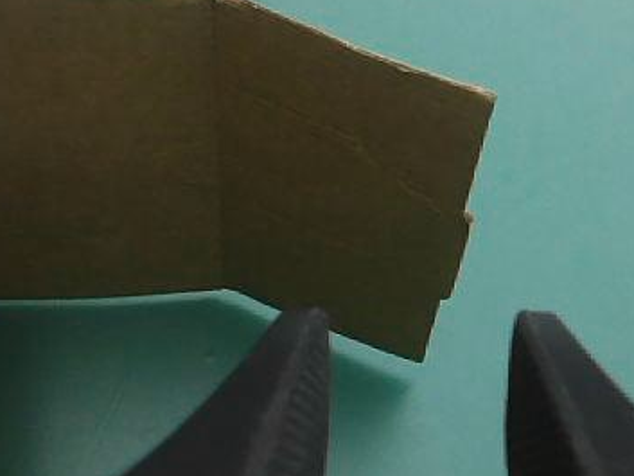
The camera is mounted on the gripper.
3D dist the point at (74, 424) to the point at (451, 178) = 194 mm
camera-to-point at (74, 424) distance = 395 mm
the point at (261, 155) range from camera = 346 mm
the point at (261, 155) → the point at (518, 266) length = 169 mm
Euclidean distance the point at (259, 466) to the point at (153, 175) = 289 mm
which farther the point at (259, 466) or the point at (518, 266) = The point at (518, 266)
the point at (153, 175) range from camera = 363 mm
